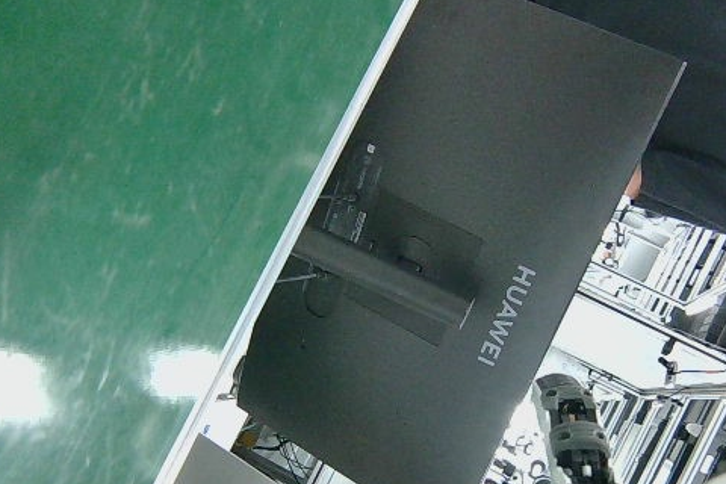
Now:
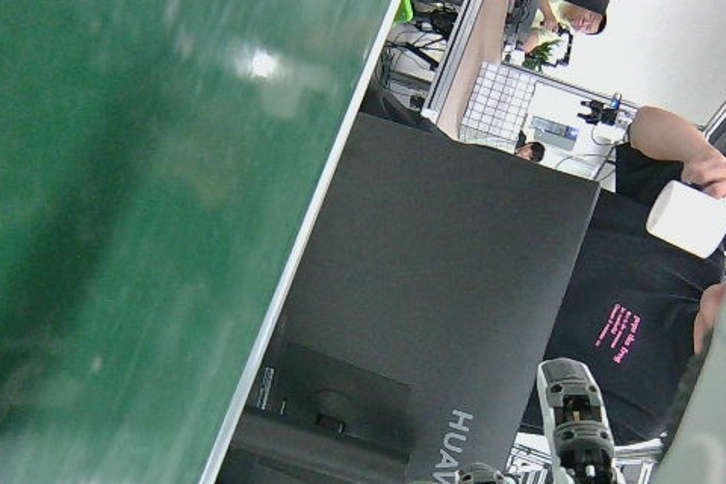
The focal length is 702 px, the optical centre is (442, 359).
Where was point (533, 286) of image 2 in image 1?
[608, 155]
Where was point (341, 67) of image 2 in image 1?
out of view
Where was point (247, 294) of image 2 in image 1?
[343, 64]
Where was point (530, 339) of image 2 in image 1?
[598, 206]
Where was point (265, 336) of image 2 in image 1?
[355, 116]
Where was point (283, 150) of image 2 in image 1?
out of view
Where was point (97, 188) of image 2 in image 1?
out of view
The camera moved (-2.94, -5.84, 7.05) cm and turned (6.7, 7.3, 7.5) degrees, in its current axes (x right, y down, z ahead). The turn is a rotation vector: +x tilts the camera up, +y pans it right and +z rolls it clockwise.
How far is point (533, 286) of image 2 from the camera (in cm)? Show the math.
Match in image 1: (608, 155)
Lens distortion: small
Without the rotation = (608, 155) rotated by (-6.7, -7.3, -7.5) degrees = (491, 231)
Shift in y = 231 - 286 = -55 px
Pixels from centre = 231 - 359 = -128 px
Depth = (focal length * move down - pixels from centre * move ahead) / shift = (702 * (-5.84) - (-128) * 7.05) / (-55) = (-4099.68 - (-902.4)) / (-55) = -3197.28 / (-55) = 58.1 cm
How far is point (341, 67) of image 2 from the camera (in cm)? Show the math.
Match in image 1: out of view, so can't triangulate
Depth ~ 23.7 cm
